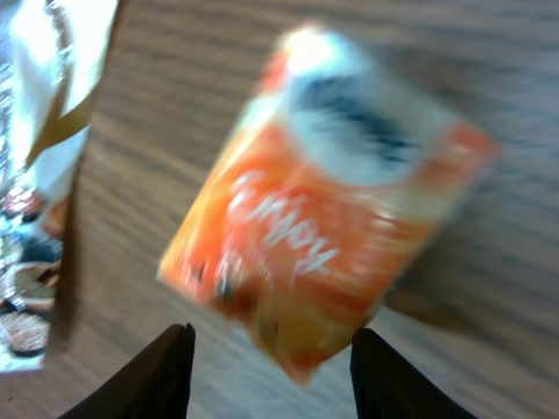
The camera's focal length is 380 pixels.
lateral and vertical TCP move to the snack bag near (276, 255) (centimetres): right 0.1, up 2.8
